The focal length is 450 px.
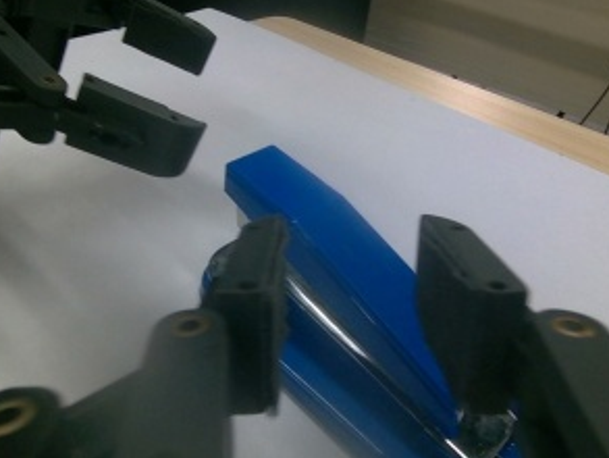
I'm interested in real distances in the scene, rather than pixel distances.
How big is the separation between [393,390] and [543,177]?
0.187 m

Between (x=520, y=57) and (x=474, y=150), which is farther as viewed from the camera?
(x=520, y=57)

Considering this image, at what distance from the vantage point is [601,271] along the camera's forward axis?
20.7 cm

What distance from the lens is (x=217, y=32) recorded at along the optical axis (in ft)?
1.437

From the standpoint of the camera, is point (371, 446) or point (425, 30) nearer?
point (371, 446)

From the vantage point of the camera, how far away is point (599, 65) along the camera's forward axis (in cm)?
113.5

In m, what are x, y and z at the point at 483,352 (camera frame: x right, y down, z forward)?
(0.028, 0.020, 0.071)

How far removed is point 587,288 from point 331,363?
128 mm

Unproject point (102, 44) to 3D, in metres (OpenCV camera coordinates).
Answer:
(-0.182, -0.166, 0.407)

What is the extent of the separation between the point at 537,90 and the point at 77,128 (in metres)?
1.395

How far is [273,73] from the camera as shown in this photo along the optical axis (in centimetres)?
36.6

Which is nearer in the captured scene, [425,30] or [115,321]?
[115,321]

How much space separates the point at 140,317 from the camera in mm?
182

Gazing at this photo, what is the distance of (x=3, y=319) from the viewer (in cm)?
18.1

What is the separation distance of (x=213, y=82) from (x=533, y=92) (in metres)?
1.205

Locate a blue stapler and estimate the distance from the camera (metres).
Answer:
(329, 246), 0.142 metres

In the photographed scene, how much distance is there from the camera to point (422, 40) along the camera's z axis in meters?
1.426

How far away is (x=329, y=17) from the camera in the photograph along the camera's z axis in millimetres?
1104
